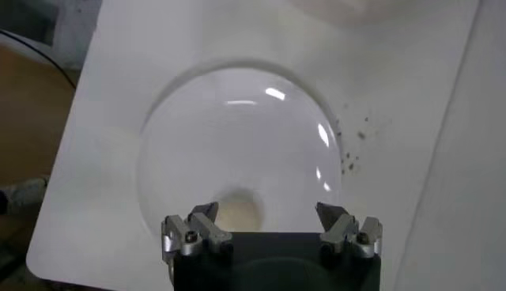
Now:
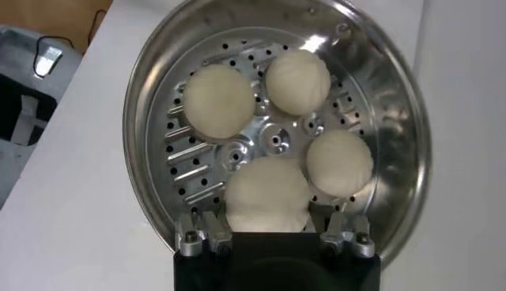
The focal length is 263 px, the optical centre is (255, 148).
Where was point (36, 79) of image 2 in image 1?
out of view
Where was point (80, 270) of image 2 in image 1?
[186, 31]
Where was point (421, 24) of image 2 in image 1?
out of view
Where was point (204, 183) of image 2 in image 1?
out of view
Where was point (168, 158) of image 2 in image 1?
out of view
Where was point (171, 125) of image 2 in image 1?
out of view
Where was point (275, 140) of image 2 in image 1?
out of view
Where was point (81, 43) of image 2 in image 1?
out of view
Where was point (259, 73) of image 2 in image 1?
out of view
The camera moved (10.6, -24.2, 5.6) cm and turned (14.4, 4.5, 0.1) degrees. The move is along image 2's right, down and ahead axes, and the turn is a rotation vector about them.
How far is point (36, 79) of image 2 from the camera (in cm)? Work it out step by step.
Same point in image 1: out of view, so can't triangulate
Depth ≈ 86.8 cm
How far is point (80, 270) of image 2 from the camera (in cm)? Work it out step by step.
Same point in image 1: (186, 31)
Lens distortion: small
Without the rotation = (186, 31) rotated by (-14.4, -4.5, -0.1) degrees = (169, 102)
Shift in y = 102 - 270 = -168 px
Pixels from centre = 102 - 148 = -46 px
Depth = (focal length × move down - pixels from centre × move ahead) / shift = (263 × (-24.2) - (-46) × 5.6) / (-168) = (-6364.6 - (-257.6)) / (-168) = -6107 / (-168) = 36.4 cm
